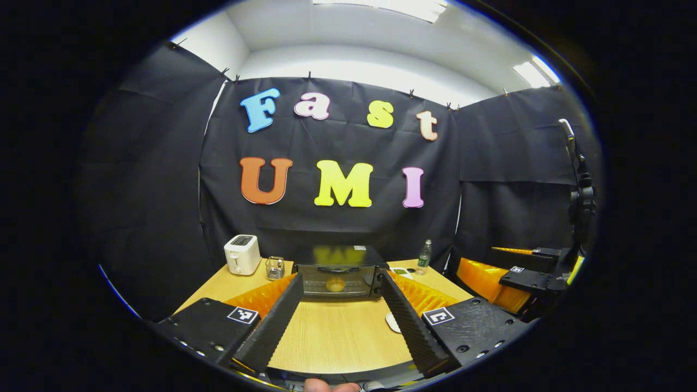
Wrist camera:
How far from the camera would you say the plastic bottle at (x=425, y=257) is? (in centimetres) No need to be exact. Seen from the camera, the plastic bottle at (x=425, y=257) lies at a depth of 76 cm.
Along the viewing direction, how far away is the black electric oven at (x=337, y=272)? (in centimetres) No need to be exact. The black electric oven at (x=337, y=272) sits 52 cm from the camera.
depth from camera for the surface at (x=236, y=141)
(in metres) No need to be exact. Seen from the camera, the surface at (x=236, y=141) lies at a depth of 0.85 m.
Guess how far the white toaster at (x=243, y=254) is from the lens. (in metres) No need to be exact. Relative to the camera, the white toaster at (x=243, y=254) sits at a depth of 0.60 m.
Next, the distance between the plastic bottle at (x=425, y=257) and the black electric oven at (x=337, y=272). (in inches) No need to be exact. The distance of the plastic bottle at (x=425, y=257) from the black electric oven at (x=337, y=272) is about 19 in.
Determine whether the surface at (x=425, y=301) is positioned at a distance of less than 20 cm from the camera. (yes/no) yes
